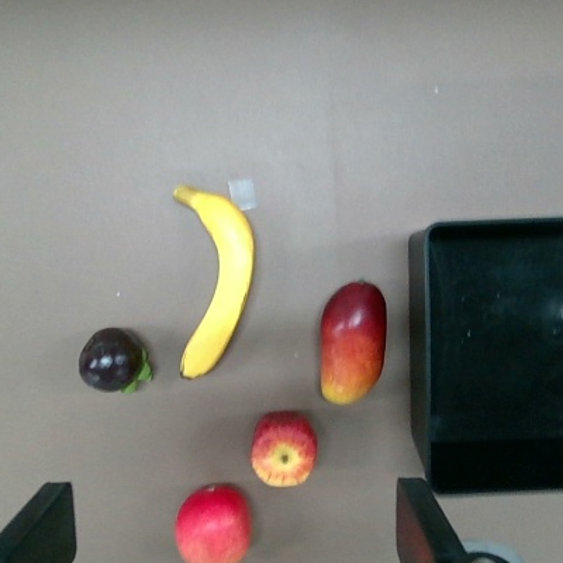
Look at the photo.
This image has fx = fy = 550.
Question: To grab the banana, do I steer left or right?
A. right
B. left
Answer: B.

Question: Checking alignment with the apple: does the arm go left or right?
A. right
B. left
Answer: A.

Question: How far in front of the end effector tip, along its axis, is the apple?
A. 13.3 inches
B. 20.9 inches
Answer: A.

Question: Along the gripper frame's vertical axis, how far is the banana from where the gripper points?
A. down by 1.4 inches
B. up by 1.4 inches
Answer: B.

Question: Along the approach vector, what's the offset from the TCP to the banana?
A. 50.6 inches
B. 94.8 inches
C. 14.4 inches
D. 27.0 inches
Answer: C.

